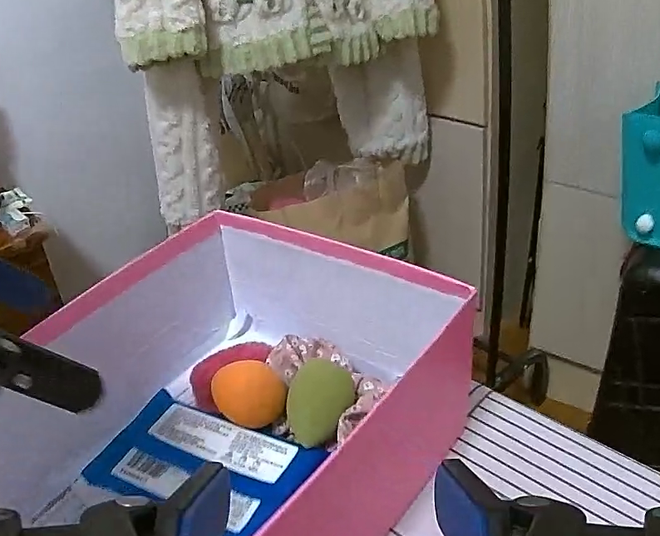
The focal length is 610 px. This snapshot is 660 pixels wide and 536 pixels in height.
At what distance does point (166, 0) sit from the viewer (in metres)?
0.834

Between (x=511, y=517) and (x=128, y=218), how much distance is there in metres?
1.649

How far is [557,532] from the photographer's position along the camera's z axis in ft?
0.275

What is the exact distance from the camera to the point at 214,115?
1055mm

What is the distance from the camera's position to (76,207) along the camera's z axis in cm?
150.9

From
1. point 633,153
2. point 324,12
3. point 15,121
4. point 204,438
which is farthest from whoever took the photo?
point 15,121

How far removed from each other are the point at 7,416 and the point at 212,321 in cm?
18.0

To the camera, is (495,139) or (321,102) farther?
(321,102)

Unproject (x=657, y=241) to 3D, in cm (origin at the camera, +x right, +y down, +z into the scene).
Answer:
(46.5, -4.8, 79.5)

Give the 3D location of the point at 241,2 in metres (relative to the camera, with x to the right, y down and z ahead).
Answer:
(-0.137, -0.420, 0.905)

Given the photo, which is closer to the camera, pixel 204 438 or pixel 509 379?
pixel 204 438

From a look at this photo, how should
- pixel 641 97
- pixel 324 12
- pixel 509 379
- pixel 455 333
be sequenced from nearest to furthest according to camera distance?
pixel 455 333 < pixel 641 97 < pixel 324 12 < pixel 509 379

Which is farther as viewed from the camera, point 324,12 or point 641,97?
point 324,12

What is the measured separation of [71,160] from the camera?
1.459 metres

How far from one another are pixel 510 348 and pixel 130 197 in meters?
1.050

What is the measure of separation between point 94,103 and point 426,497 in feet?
4.590

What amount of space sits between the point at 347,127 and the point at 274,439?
3.308 ft

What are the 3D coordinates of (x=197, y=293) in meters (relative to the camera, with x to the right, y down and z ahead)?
(-0.097, 0.018, 0.446)

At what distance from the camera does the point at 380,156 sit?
50.73 inches

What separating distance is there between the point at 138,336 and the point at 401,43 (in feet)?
3.136

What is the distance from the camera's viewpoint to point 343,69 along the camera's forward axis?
1201 millimetres

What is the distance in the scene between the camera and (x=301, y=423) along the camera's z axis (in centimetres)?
34.7

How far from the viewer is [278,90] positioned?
1.468 metres
